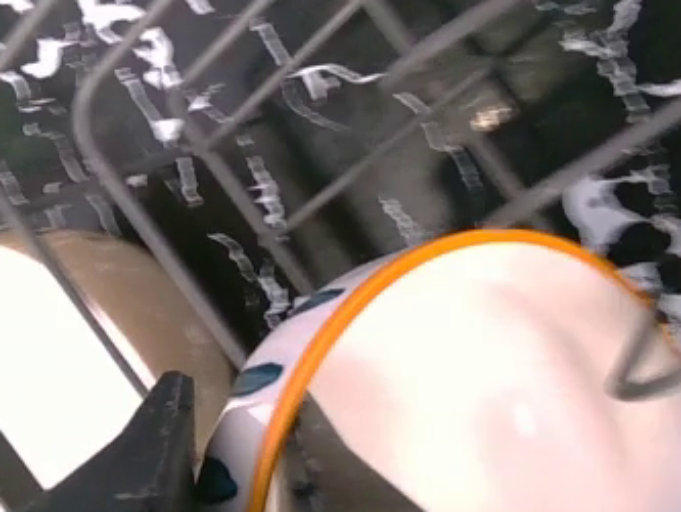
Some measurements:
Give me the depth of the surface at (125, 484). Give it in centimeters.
8.8

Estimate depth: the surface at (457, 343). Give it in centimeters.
17.0

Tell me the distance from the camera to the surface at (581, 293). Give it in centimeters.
17.6

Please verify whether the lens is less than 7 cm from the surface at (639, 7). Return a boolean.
False

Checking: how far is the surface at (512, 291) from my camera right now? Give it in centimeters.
16.9

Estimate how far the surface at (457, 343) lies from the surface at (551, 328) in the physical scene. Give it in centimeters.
2.2

